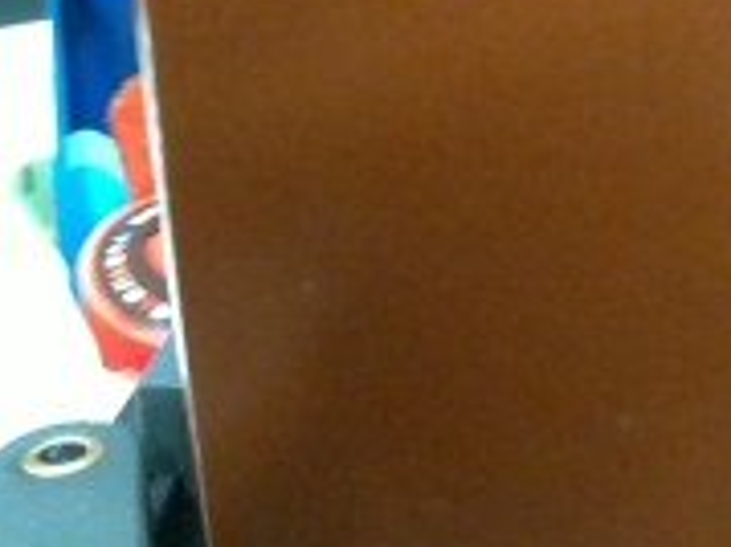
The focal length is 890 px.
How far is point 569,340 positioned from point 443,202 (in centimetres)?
1.2

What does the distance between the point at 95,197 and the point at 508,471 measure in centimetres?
18.7

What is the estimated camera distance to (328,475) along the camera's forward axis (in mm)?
60

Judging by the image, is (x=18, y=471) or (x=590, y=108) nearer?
(x=590, y=108)

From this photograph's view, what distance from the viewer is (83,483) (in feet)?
0.24

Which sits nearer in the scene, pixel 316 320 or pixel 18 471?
pixel 316 320

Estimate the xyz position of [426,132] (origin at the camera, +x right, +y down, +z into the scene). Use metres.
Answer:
(0.003, -0.008, 0.048)

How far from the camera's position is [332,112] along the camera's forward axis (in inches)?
1.88

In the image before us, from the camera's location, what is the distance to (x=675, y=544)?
0.06m

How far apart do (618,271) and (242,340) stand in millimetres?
23

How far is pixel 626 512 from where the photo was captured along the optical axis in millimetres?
60

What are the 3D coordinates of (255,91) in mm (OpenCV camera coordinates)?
(-6, -9, 48)

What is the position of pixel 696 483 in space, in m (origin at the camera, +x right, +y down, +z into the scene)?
(0.023, 0.014, 0.058)

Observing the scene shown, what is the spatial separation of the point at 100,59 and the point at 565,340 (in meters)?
0.17

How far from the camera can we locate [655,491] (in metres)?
0.06

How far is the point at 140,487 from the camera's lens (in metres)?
0.07

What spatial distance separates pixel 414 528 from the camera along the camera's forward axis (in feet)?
0.20

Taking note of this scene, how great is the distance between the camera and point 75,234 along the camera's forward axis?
22.7cm
